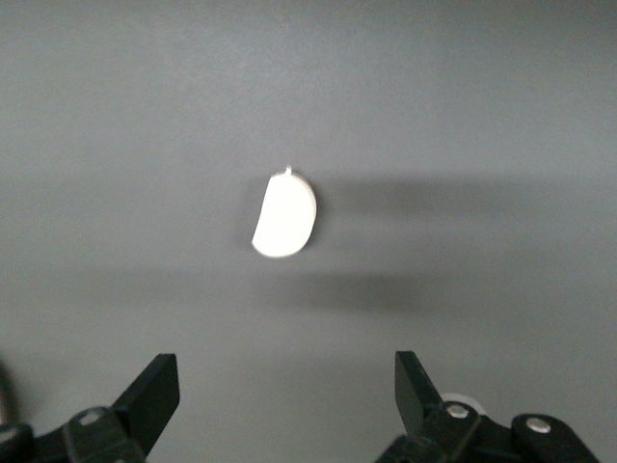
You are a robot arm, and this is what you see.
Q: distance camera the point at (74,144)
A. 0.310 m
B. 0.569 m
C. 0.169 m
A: A. 0.310 m
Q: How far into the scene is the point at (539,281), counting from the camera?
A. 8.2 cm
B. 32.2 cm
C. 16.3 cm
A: B. 32.2 cm
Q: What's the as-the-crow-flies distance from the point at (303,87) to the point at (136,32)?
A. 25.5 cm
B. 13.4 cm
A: B. 13.4 cm
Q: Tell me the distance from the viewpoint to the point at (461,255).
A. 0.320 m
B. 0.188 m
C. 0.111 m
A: A. 0.320 m
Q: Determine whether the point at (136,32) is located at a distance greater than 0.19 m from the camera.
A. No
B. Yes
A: B. Yes
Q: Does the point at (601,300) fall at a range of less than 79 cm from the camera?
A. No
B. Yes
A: B. Yes
